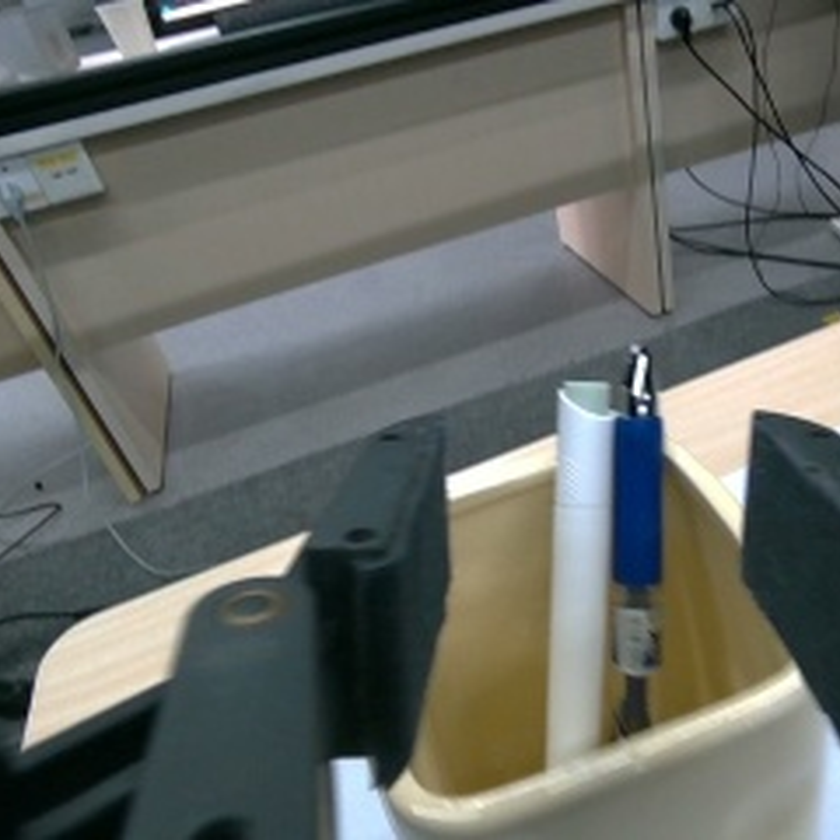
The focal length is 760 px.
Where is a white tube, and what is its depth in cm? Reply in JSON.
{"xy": [582, 474], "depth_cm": 16.7}
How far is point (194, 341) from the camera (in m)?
2.242
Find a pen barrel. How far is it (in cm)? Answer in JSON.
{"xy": [638, 428], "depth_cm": 16.8}
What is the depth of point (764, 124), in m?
1.608
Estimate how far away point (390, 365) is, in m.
1.905
